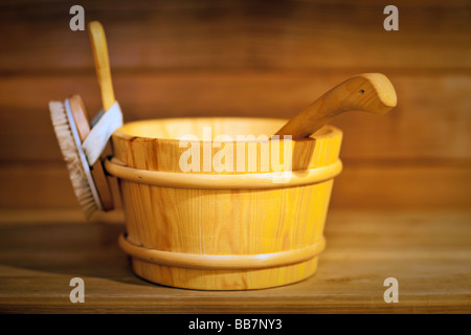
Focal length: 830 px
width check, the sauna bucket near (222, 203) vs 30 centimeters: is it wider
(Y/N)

N

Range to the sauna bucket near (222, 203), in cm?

Its depth is about 93.3 centimeters.

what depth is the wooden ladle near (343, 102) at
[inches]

35.4 inches, roughly.

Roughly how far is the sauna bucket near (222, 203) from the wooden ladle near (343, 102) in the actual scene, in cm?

approx 17.7 centimeters

